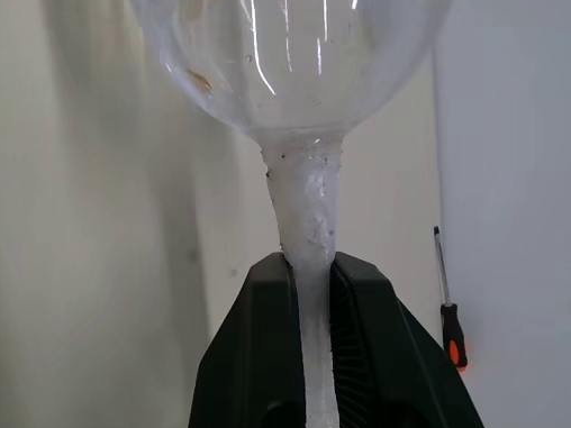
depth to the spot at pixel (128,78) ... 12.6 centimetres.
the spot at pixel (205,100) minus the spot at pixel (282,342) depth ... 3.8 centimetres.
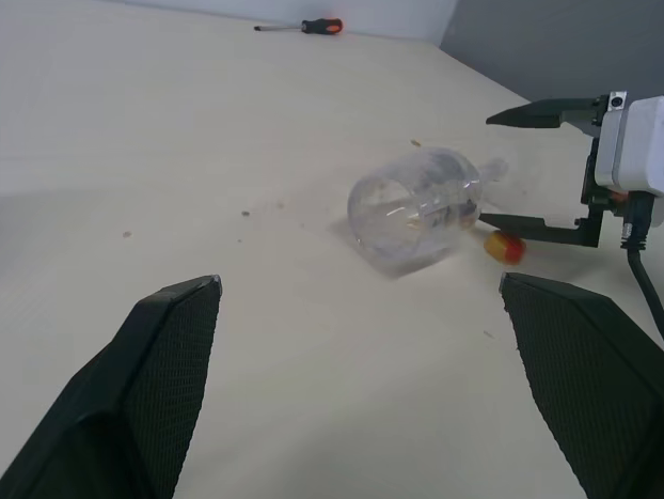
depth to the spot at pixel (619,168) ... 23.3 centimetres.
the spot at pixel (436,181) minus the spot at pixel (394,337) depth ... 5.0 centimetres.
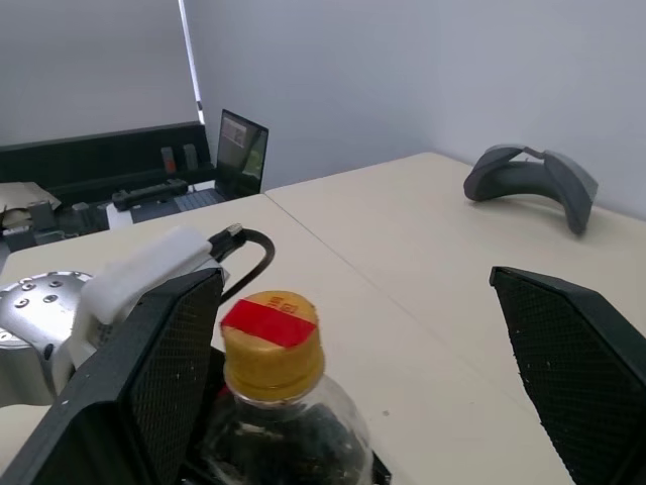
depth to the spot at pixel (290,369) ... 11.0 centimetres.
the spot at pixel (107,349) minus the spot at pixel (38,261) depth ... -45.3 centimetres.
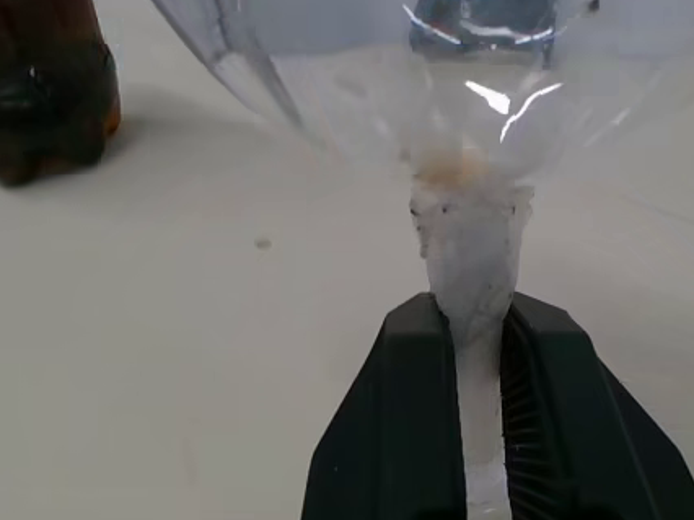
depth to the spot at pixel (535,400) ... 6.9 centimetres.
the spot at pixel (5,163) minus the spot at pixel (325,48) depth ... 11.4 centimetres.
